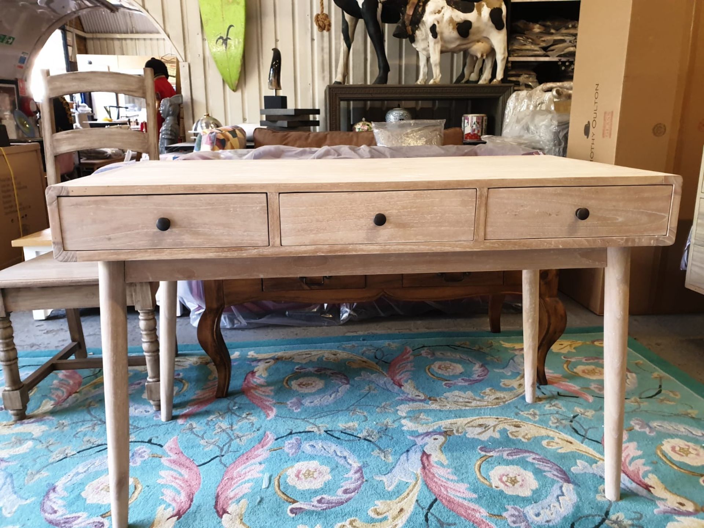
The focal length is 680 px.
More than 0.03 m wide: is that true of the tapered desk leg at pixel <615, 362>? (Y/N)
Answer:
Y.
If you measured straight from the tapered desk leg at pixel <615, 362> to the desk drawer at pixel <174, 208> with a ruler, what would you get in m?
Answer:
1.00
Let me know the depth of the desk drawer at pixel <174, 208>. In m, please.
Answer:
1.33
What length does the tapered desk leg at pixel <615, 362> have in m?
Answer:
0.56
